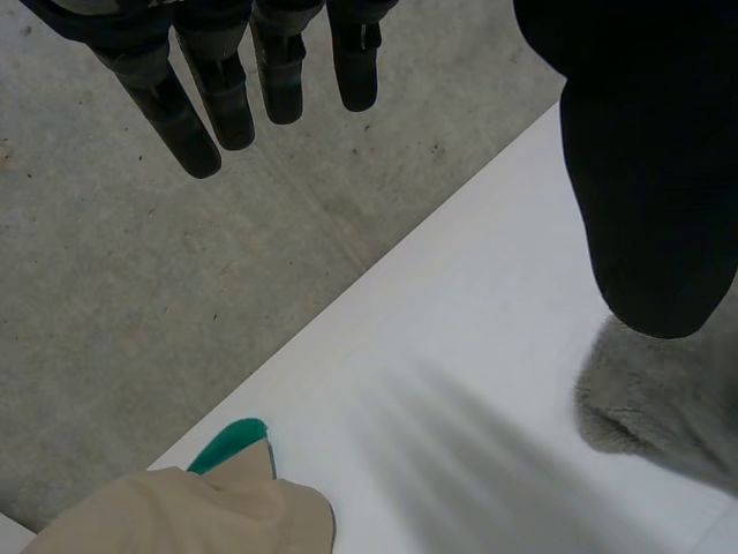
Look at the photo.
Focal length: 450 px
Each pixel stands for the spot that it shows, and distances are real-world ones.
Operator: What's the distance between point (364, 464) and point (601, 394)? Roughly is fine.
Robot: 7 inches
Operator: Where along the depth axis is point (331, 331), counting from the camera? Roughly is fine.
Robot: 24 inches
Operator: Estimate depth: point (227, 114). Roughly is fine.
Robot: 5 inches
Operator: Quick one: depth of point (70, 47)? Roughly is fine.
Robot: 21 inches
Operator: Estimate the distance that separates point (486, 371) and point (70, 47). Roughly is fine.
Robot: 23 inches
